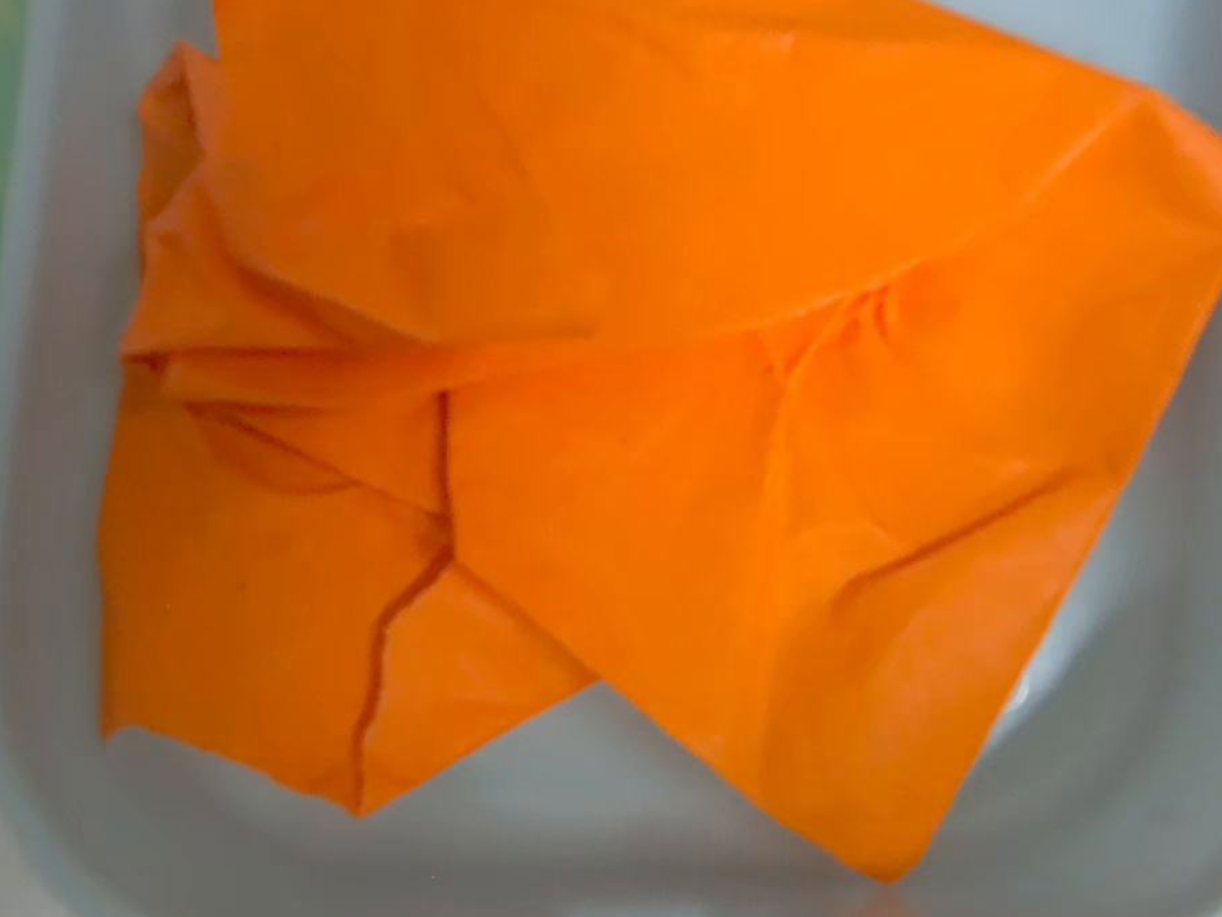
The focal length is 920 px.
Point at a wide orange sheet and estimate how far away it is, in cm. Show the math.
Location: (682, 294)
Opposite edges: (141, 191), (1056, 602)
Apparent size = √((1056 - 141)² + (602 - 191)²) = 1003 px
Real size ≈ 10.1 cm
Distance from the camera = focal length × real size / apparent size = 920 × 10.1 / 1003 = 9.3 cm
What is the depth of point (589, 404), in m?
0.09
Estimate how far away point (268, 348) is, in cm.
8.8
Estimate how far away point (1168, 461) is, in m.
0.09
